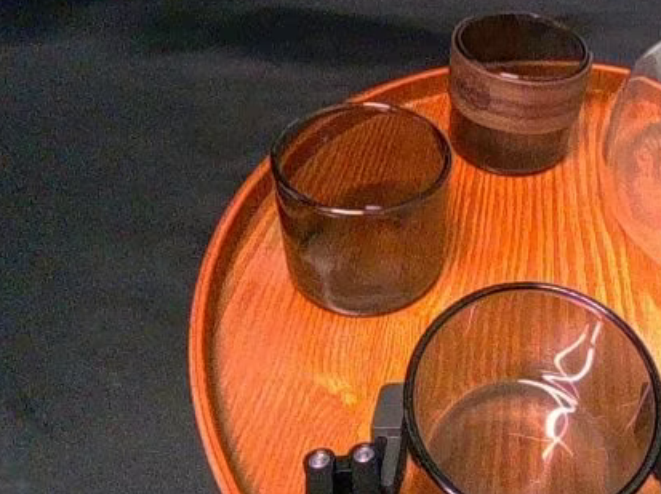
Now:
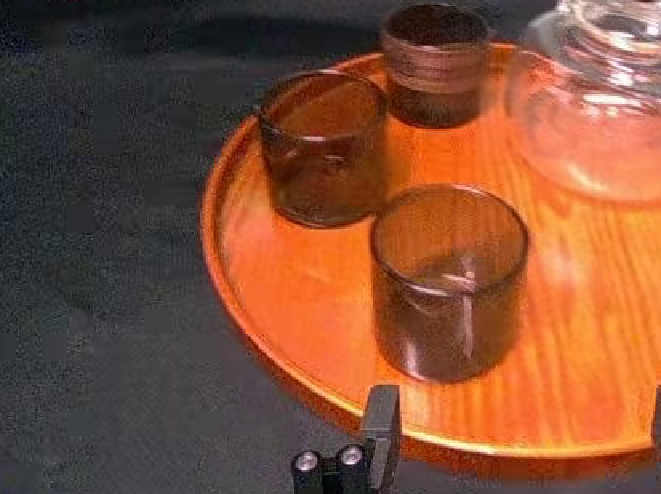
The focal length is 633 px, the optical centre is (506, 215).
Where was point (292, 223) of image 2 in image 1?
[313, 306]
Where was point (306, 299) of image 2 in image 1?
[320, 428]
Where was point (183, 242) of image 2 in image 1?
[169, 320]
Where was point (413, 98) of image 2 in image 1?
[482, 135]
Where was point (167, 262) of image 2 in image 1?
[144, 351]
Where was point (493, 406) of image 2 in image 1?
out of view
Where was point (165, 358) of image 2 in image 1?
out of view
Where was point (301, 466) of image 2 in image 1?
on the gripper
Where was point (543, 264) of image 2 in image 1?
hidden
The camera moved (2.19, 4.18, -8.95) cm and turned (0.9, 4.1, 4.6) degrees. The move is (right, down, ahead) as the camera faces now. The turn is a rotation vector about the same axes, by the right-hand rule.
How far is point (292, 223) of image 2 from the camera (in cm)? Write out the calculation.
Match in image 1: (313, 306)
Lens distortion: small
With the camera's turn undone = (313, 306) rotated by (-0.9, -4.1, -4.6) degrees = (270, 336)
Shift in y = 336 − 223 = 113 px
Pixels from centre = 336 − 215 = 121 px
Depth = (focal length × move down − pixels from centre × move ahead) ÷ shift = (633 × 4.18 − 121 × (-8.95)) ÷ 113 = (2645.94 − (-1082.95)) ÷ 113 = 3728.89 ÷ 113 = 33.0 cm
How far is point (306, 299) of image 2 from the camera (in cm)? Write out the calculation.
Match in image 1: (320, 428)
Lens distortion: small
With the camera's turn undone = (320, 428) rotated by (-0.9, -4.1, -4.6) degrees = (287, 461)
Shift in y = 461 − 299 = 162 px
Pixels from centre = 461 − 215 = 246 px
Depth = (focal length × move down − pixels from centre × move ahead) ÷ shift = (633 × 4.18 − 246 × (-8.95)) ÷ 162 = (2645.94 − (-2201.7)) ÷ 162 = 4847.64 ÷ 162 = 29.9 cm
